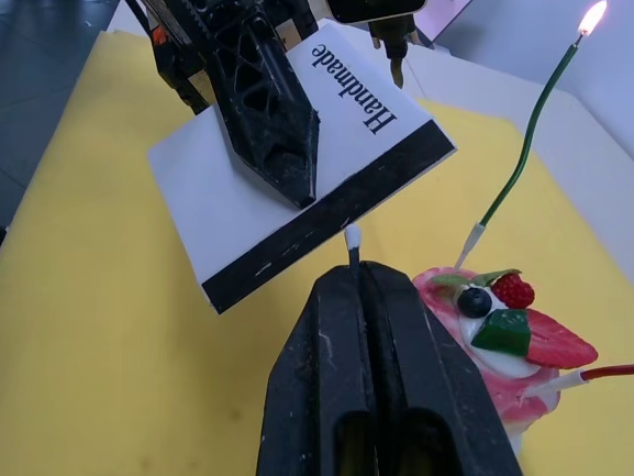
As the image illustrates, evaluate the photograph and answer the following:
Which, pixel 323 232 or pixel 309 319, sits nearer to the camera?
pixel 309 319

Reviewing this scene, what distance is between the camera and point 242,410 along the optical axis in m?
0.203

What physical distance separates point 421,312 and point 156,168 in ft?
0.386

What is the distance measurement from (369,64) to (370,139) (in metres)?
0.029

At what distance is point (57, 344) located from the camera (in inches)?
7.59

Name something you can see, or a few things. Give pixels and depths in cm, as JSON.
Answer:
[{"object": "match", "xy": [352, 241], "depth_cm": 11.1}]

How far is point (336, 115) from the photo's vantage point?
13.3 centimetres

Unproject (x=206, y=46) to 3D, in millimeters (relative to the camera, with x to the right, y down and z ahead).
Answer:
(-39, -68, 150)

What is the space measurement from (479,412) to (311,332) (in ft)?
0.094

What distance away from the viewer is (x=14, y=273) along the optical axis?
20.7cm

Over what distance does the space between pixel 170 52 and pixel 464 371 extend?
0.154 m

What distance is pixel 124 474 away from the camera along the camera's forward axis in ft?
0.562

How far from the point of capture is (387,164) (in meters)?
0.121

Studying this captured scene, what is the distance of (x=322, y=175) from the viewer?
0.415ft

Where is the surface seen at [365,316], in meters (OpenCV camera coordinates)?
(0.009, 0.014, 0.079)

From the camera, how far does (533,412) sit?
0.185 m

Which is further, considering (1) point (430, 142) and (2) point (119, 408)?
(2) point (119, 408)

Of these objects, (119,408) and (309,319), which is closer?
(309,319)
